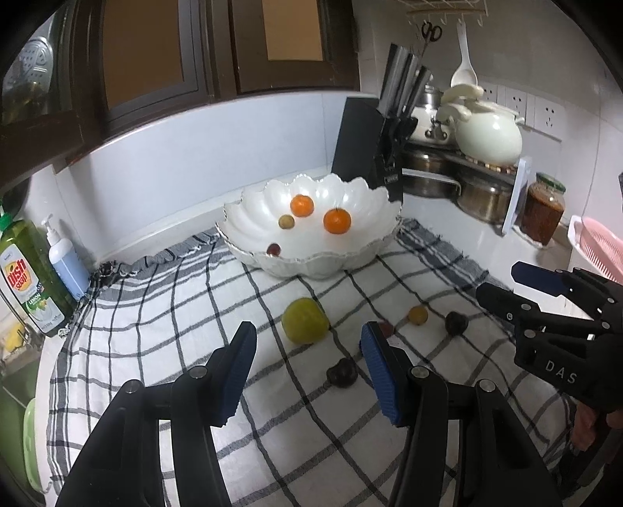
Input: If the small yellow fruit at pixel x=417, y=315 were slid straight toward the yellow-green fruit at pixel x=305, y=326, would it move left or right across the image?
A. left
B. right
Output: A
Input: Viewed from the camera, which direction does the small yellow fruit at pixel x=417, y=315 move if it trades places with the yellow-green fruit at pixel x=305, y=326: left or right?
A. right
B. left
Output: B
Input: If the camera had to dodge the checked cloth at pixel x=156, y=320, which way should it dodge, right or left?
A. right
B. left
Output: A
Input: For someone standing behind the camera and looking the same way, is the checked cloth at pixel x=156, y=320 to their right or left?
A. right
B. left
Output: B
